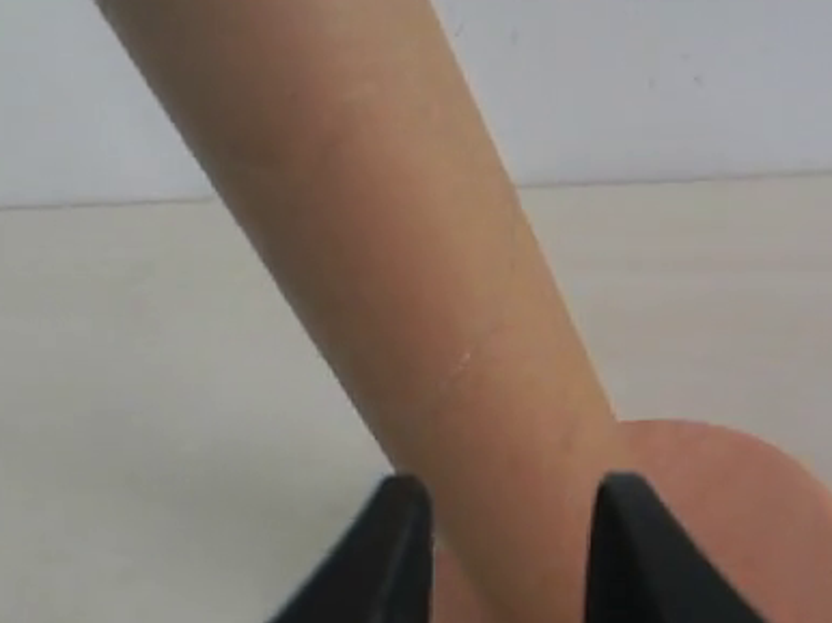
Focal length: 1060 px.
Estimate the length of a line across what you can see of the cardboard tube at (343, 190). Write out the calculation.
True size: about 4.4 cm
Opposite edges: (258, 244), (475, 107)
Apparent size = sqrt((475 - 258)^2 + (244 - 107)^2) = 257 px
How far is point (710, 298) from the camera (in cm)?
38.1
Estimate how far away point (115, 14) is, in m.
0.158
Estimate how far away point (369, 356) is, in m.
0.193
